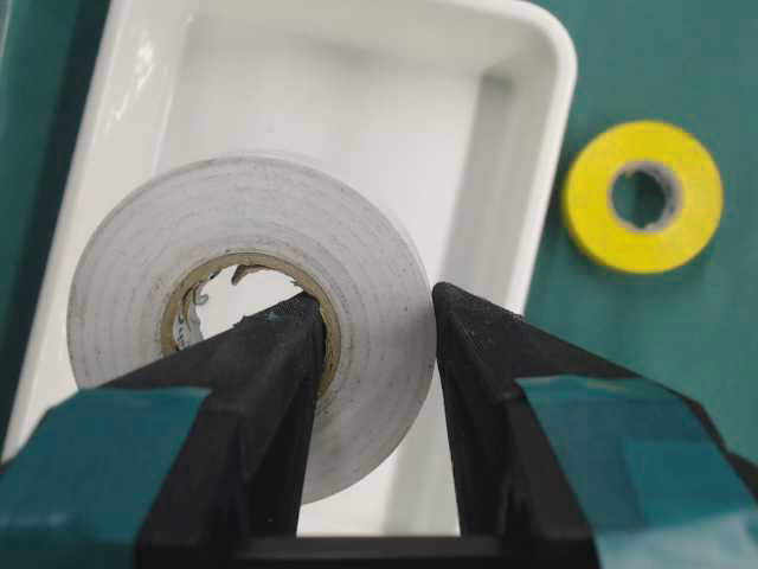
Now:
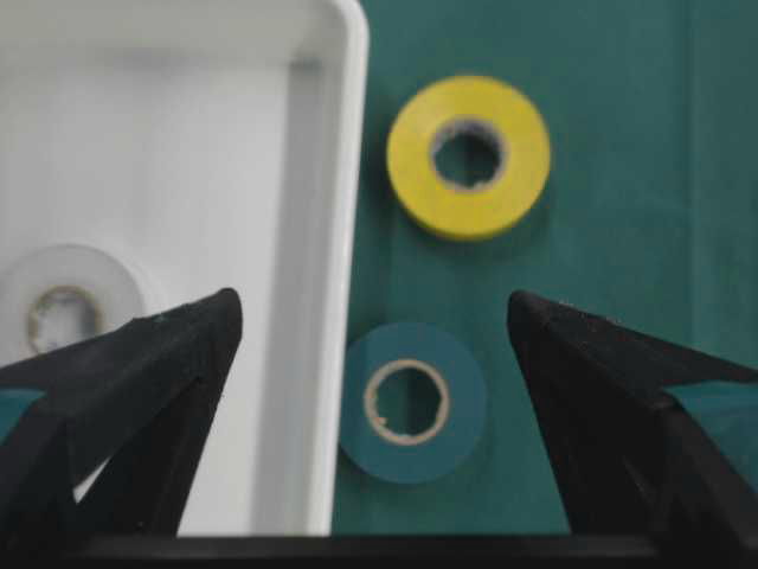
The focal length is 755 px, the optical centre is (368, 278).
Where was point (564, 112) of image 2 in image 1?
[736, 164]
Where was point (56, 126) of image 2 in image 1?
[250, 104]
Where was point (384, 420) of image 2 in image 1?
hidden
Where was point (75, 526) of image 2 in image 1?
on the gripper
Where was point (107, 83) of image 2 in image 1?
[303, 70]
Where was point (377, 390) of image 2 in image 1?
hidden
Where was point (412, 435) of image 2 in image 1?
hidden
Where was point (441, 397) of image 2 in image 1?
hidden
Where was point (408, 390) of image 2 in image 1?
hidden
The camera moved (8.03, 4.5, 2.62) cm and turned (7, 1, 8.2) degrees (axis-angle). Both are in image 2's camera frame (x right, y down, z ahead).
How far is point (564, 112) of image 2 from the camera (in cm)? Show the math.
Same point in image 1: (736, 164)
Lens distortion: small
Corrected for the turn = (736, 164) rotated by (-7, -1, -8.2) degrees = (702, 208)
Parallax in x = 702 - 564 = 138 px
Pixels from centre = 702 - 368 = 334 px
Depth = (focal length * move right - pixels from centre * move ahead) / parallax = (755 * 8.03 - 334 * 2.62) / 138 = (6062.65 - 875.08) / 138 = 5187.57 / 138 = 37.6 cm
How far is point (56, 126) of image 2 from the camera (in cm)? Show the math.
Same point in image 1: (250, 104)
Lens distortion: small
Corrected for the turn = (250, 104) rotated by (-7, -1, -8.2) degrees = (222, 217)
Parallax in x = 222 - 56 = 166 px
Pixels from centre = 222 - 368 = -146 px
Depth = (focal length * move right - pixels from centre * move ahead) / parallax = (755 * 8.03 - (-146) * 2.62) / 166 = (6062.65 - (-382.52)) / 166 = 6445.17 / 166 = 38.8 cm
